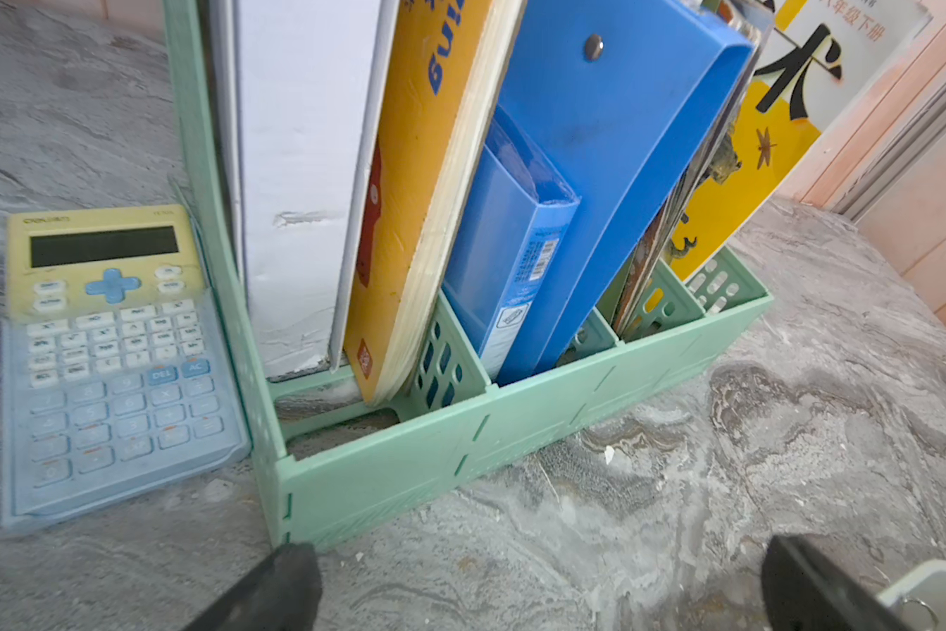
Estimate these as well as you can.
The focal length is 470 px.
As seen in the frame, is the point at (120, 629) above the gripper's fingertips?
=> no
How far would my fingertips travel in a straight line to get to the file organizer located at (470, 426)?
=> 114 mm
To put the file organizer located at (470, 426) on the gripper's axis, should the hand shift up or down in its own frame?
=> down
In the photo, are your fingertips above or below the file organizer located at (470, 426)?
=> below
